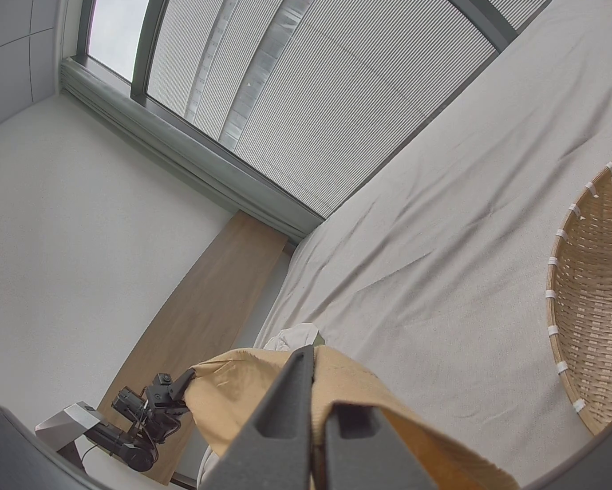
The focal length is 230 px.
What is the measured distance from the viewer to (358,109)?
3.274 feet

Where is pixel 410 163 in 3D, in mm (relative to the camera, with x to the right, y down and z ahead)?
(381, -295, 762)

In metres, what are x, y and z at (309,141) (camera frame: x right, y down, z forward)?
(0.014, -0.566, 1.187)

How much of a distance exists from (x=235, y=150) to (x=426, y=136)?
3.694 ft

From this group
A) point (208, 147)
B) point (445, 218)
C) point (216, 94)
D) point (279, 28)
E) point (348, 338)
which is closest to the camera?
point (445, 218)

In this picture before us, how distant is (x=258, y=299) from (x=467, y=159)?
1.156m

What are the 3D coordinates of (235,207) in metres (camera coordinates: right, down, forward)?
(-0.472, -0.246, 1.501)

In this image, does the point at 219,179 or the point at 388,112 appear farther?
the point at 219,179

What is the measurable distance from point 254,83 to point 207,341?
1334 millimetres

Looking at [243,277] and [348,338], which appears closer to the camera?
[348,338]

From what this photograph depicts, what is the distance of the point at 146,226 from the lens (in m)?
1.190

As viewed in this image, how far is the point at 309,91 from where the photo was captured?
1008 millimetres

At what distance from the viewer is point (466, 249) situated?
34.7 centimetres

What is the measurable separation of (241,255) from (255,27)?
1.240 m

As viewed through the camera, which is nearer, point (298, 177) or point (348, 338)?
point (348, 338)

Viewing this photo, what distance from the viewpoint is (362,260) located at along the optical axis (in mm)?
655

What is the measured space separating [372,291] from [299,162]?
98.1cm

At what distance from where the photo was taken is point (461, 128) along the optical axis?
554mm

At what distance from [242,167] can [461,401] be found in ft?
4.815

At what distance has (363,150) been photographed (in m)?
1.125

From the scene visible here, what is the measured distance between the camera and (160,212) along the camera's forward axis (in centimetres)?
128.1

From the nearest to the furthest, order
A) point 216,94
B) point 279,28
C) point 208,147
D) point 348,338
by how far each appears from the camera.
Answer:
point 348,338 → point 279,28 → point 216,94 → point 208,147

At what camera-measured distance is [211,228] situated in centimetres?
141.5
